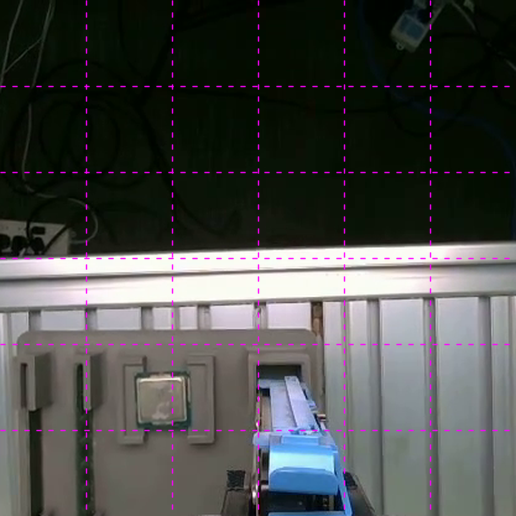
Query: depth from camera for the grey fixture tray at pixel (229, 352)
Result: 337 millimetres
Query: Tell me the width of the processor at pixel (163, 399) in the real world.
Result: 36 millimetres
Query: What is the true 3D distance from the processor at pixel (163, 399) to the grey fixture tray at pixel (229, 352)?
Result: 53 millimetres
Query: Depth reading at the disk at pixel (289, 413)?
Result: 189 millimetres
